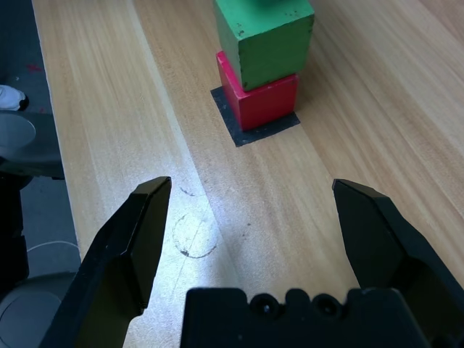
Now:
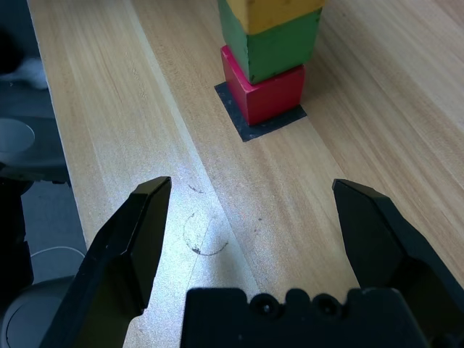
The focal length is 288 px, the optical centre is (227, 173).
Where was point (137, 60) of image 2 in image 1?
[136, 62]
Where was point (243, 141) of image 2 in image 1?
[236, 146]
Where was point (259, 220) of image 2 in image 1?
[248, 225]
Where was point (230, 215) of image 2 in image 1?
[219, 219]
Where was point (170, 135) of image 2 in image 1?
[165, 138]
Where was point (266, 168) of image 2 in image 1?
[257, 174]
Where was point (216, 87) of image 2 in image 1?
[212, 91]
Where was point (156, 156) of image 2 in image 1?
[150, 158]
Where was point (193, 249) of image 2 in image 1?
[181, 251]
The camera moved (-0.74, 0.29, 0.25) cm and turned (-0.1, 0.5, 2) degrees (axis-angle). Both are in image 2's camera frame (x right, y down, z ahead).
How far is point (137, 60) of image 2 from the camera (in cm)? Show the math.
Same point in image 1: (136, 62)
Lens distortion: small
Corrected for the turn = (136, 62) rotated by (0.1, -0.5, -2) degrees = (129, 64)
Disparity in x = 129 − 137 = -8 px, too small to triangulate
Depth by eye ≈ 24.0 cm
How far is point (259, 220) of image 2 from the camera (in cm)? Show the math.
Same point in image 1: (248, 225)
Lens distortion: small
Corrected for the turn = (248, 225) rotated by (0.1, -0.5, -2) degrees = (247, 224)
Disparity in x = 247 − 259 = -12 px
Pixels from centre = 247 − 227 = 20 px
Depth = (focal length × move right − pixels from centre × move ahead) ÷ disparity = (288 × (-0.74) − 20 × 0.25) ÷ (-12) = (-213.12 − 5) ÷ (-12) = -218.12 ÷ (-12) = 18.2 cm
